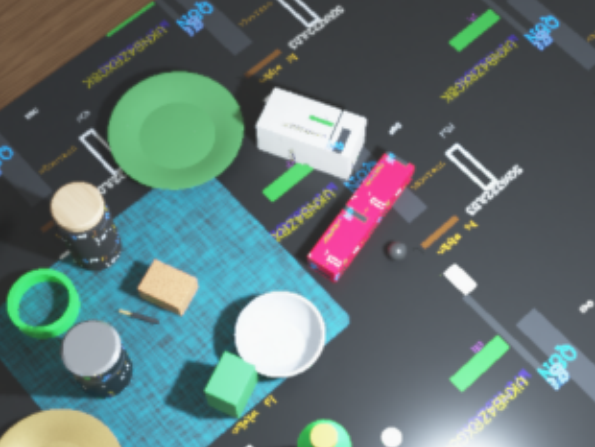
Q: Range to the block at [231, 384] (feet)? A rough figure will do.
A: 4
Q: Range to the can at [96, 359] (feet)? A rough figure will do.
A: 4
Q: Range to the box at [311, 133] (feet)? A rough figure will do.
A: 5
